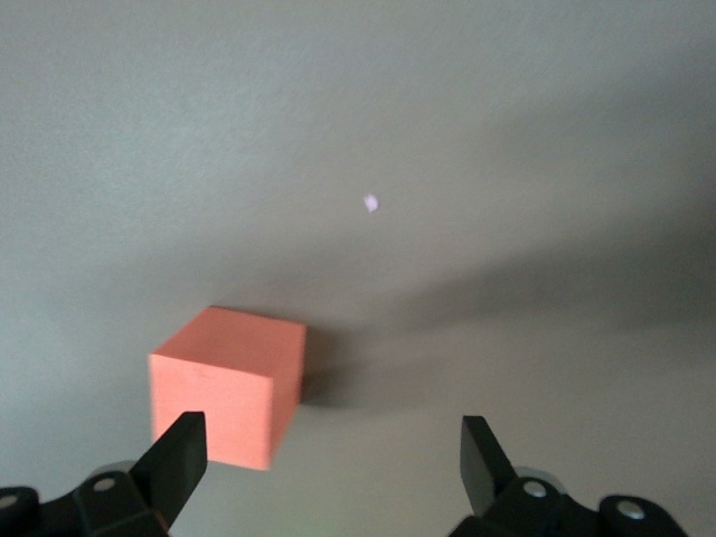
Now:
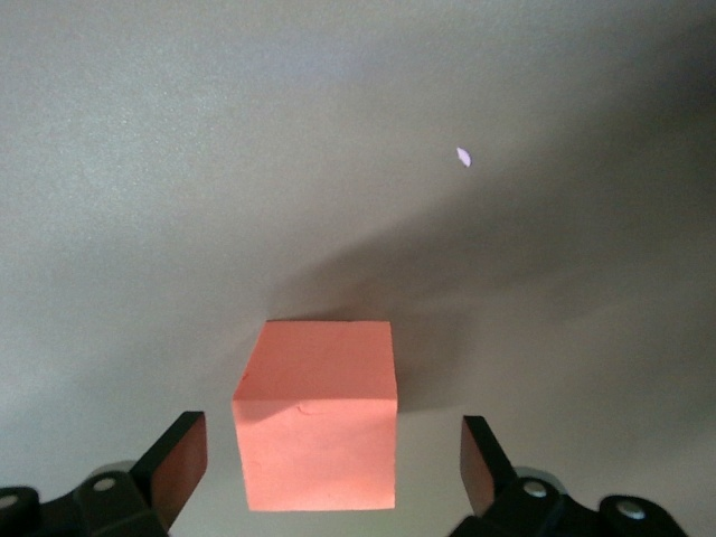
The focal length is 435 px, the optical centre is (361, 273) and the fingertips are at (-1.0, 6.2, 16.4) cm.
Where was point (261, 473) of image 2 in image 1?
[167, 418]
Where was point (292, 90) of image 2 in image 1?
[248, 132]
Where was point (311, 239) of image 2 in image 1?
[250, 248]
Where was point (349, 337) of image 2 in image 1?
[265, 329]
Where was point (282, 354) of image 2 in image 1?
[207, 331]
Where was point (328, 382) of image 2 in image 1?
[230, 356]
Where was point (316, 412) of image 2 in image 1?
[214, 376]
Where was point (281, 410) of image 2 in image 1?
[186, 369]
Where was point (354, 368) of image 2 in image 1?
[255, 351]
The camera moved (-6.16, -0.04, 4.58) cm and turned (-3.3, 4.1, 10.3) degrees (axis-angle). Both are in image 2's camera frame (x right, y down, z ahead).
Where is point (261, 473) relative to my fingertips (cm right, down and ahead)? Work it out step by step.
Same point in image 1: (167, 418)
Lens distortion: small
With the camera's turn undone = (167, 418) rotated by (3.3, -4.1, -10.3) degrees = (161, 430)
Shift in x = 161 - 261 = -100 px
Pixels from centre = 161 - 361 = -200 px
Depth = (focal length × move right - pixels from centre × move ahead) / shift = (435 × (-6.16) - (-200) × 4.58) / (-100) = (-2679.6 - (-916)) / (-100) = -1763.6 / (-100) = 17.6 cm
Right of the camera = (x - centre x) × depth / focal length = (261 - 361) × 17.6 / 435 = -4.0 cm
Down from the camera = (y - centre y) × depth / focal length = (473 - 273) × 17.6 / 435 = 8.1 cm
From the fingertips = (right, down, depth) - fingertips = (-4.0, 8.1, 17.6) - (-1.0, 6.2, 16.4) = (-3.0, 1.9, 1.2) cm
Between the fingers? no
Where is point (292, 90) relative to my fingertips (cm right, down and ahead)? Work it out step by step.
Same point in image 1: (248, 132)
Lens distortion: small
With the camera's turn undone = (248, 132) rotated by (3.3, -4.1, -10.3) degrees = (185, 127)
Shift in x = 185 - 292 = -107 px
Pixels from centre = 185 - 361 = -176 px
Depth = (focal length × move right - pixels from centre × move ahead) / shift = (435 × (-6.16) - (-176) × 4.58) / (-107) = (-2679.6 - (-806.08)) / (-107) = -1873.52 / (-107) = 17.5 cm
Right of the camera = (x - centre x) × depth / focal length = (292 - 361) × 17.5 / 435 = -2.8 cm
Down from the camera = (y - centre y) × depth / focal length = (90 - 273) × 17.5 / 435 = -7.4 cm
From the fingertips = (right, down, depth) - fingertips = (-2.8, -7.4, 17.5) - (-1.0, 6.2, 16.4) = (-1.8, -13.6, 1.1) cm
Between the fingers? no
